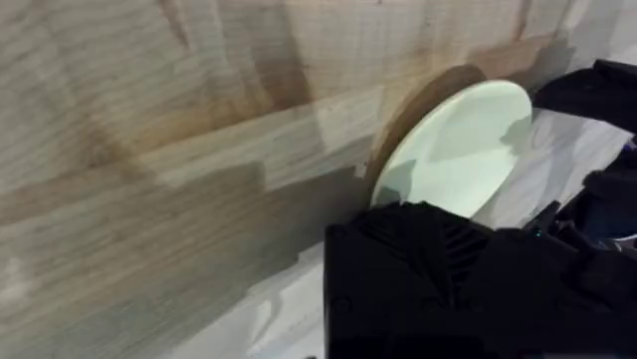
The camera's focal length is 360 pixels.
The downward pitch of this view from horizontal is 38°.
